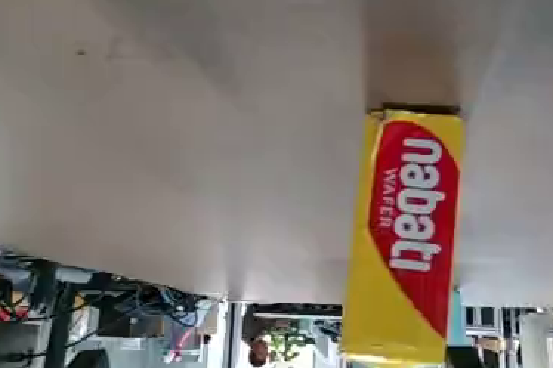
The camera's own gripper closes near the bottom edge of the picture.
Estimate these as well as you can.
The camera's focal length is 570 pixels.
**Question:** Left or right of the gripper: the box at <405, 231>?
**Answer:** Right

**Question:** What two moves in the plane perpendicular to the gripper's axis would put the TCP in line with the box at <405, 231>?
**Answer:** Right 4.0 cm; up 2.2 cm

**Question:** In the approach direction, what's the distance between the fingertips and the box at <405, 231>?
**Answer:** 4.6 cm

